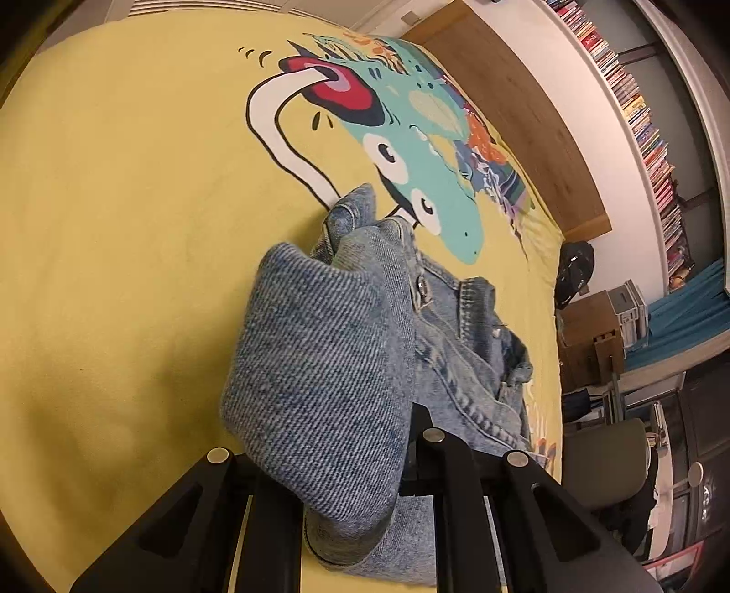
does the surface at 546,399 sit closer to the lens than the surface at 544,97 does Yes.
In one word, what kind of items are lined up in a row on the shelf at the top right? Books
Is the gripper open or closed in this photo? The gripper's fingers are apart, so it is open.
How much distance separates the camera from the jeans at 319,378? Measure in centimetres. Around 5.7 cm.
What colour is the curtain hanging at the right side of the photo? Blue
